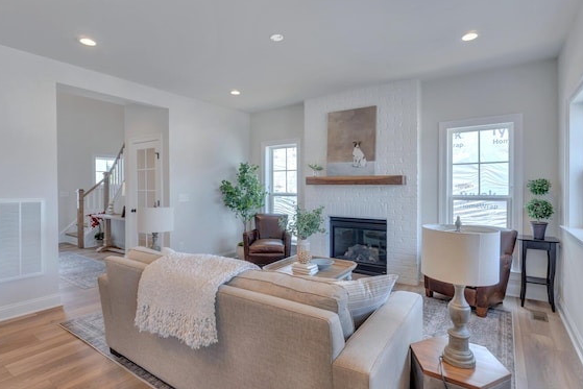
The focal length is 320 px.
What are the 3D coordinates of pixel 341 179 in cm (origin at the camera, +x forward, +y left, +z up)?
(473, -73, 21)

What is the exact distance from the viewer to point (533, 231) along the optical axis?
137 inches

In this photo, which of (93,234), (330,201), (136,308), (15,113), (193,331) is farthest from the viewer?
(93,234)

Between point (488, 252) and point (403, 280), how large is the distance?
10.7 feet

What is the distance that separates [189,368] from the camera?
181cm

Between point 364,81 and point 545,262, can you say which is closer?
point 545,262

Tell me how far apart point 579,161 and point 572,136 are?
242mm

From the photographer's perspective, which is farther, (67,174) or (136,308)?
(67,174)

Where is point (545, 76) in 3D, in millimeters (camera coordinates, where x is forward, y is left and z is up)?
(3712, -2878, 1330)

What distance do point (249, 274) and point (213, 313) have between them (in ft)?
0.89

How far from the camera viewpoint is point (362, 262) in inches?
187

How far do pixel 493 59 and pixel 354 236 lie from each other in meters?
2.79

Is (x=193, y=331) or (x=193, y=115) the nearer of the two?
(x=193, y=331)

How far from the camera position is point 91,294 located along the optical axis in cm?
379

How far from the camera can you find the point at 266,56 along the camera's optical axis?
355 centimetres

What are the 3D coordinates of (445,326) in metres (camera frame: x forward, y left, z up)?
(2.92, -1.41, -1.21)

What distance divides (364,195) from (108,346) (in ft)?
11.7

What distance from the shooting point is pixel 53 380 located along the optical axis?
6.88ft

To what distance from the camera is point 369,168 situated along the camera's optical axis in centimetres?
463

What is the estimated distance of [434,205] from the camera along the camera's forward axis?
4.35 m

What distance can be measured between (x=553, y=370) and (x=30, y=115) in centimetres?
511

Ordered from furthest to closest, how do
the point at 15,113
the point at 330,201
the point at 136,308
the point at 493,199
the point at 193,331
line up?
the point at 330,201, the point at 493,199, the point at 15,113, the point at 136,308, the point at 193,331

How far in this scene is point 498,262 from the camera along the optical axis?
1.37 metres
